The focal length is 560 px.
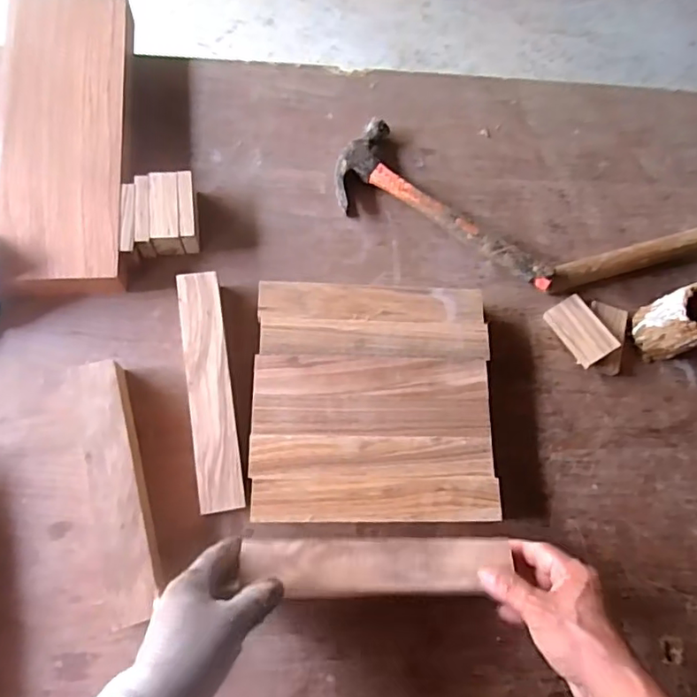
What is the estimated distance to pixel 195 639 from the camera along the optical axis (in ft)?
1.341

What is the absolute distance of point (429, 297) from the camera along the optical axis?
0.629 meters

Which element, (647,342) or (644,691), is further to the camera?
(647,342)

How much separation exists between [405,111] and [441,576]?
0.559 meters

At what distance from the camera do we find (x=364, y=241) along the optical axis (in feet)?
2.238

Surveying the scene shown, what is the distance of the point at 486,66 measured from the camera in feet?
5.421

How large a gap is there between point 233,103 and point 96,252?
0.861ft

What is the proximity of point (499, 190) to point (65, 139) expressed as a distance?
518 mm

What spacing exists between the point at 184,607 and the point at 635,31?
198.8 cm

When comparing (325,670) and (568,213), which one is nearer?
(325,670)

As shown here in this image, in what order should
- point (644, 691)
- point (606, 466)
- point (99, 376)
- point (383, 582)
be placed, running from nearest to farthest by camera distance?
point (644, 691) → point (383, 582) → point (99, 376) → point (606, 466)

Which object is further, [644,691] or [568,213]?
[568,213]

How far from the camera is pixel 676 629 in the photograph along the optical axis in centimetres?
58.4

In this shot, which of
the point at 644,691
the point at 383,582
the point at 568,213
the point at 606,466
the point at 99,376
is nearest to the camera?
the point at 644,691

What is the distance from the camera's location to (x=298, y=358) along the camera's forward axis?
0.597 m

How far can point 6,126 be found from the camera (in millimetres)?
624

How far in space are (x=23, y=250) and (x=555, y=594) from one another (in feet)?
1.993

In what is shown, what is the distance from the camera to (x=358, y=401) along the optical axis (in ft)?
1.938

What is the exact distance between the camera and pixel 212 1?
1.591 m

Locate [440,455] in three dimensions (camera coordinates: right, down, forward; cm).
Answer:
(9.4, 11.1, 57.9)

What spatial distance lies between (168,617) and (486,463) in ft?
1.088

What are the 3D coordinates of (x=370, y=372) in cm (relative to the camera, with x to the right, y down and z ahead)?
(2.3, 2.6, 60.0)

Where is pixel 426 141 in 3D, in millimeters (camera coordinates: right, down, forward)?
(101, -267, 727)
